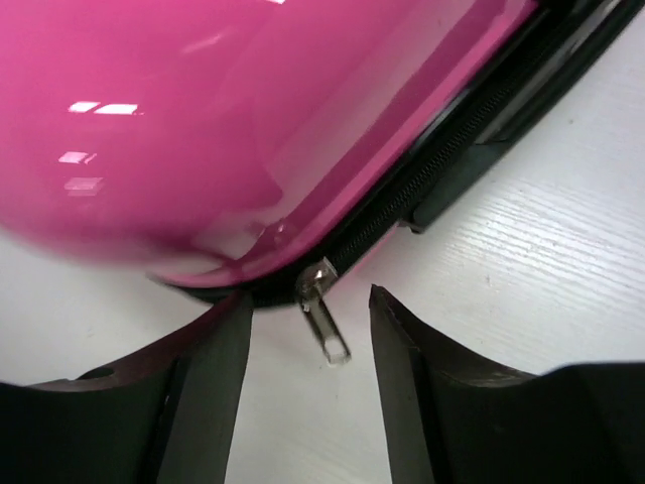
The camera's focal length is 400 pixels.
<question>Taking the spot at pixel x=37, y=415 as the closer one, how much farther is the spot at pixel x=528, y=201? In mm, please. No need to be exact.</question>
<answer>The spot at pixel x=528, y=201 is farther by 210mm.</answer>
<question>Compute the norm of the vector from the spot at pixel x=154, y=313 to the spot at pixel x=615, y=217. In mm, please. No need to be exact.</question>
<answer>316mm or so.</answer>
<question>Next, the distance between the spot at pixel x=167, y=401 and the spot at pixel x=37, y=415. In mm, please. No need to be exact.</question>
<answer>Around 30mm, point to point.</answer>
